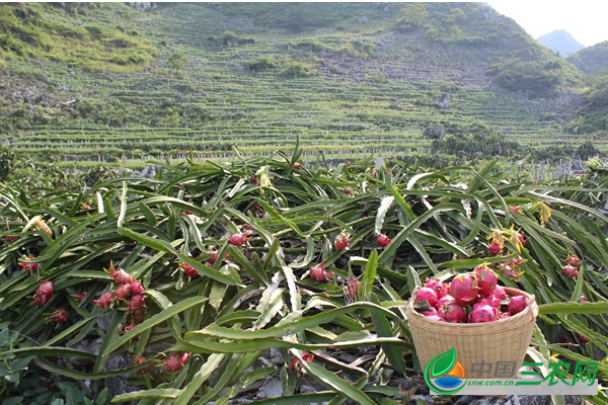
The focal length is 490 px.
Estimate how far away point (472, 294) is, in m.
1.546
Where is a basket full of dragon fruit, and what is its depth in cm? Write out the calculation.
Location: (472, 322)
Endpoints: (407, 313), (532, 330)
Span in the image = √((532 − 407)² + (330 − 313)²) = 126 px
True span ≈ 39.4 cm
Distance = focal length × true span ÷ span in the image = 490 × 39.4 ÷ 126 = 153.2 cm
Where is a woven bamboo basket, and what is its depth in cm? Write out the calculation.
Location: (475, 338)
Endpoints: (413, 341), (531, 335)
Span in the image = √((531 − 413)² + (341 − 335)²) = 118 px
True span ≈ 36.1 cm
Distance = focal length × true span ÷ span in the image = 490 × 36.1 ÷ 118 = 149.9 cm
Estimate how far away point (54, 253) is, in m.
2.247
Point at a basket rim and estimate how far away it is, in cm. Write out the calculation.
Location: (474, 325)
Endpoints: (407, 317), (537, 307)
Span in the image = √((537 − 407)² + (317 − 307)²) = 130 px
True span ≈ 40.6 cm
Distance = focal length × true span ÷ span in the image = 490 × 40.6 ÷ 130 = 153.0 cm
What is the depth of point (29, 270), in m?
2.268
